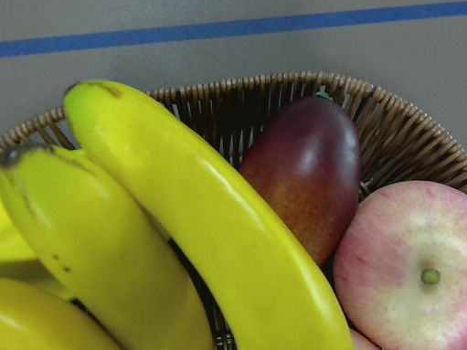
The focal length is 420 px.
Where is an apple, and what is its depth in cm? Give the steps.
Location: (422, 267)
Edges: (386, 349), (464, 193)
Size in the image = sqrt((464 - 386)^2 + (349 - 193)^2) = 174 px
Physical size ≈ 8.0 cm
Depth = focal length * physical size / size in the image = 420 * 8.0 / 174 = 19.3 cm
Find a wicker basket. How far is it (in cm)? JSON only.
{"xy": [406, 146], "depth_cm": 24.6}
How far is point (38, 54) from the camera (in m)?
0.263
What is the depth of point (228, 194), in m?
0.114
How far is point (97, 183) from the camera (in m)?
0.113
